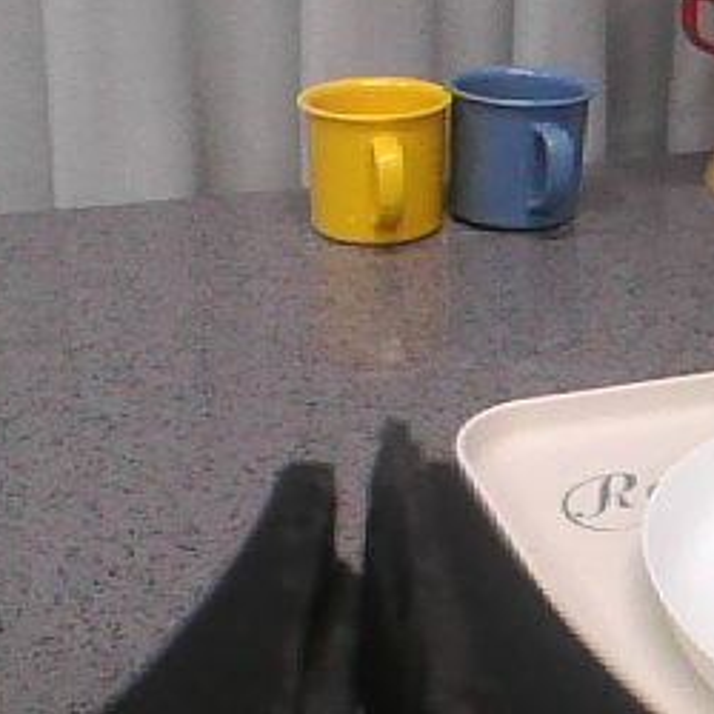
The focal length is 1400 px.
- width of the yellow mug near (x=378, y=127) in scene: 0.07m
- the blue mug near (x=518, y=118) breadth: 0.07m
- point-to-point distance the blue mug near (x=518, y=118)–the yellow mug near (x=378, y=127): 0.07m
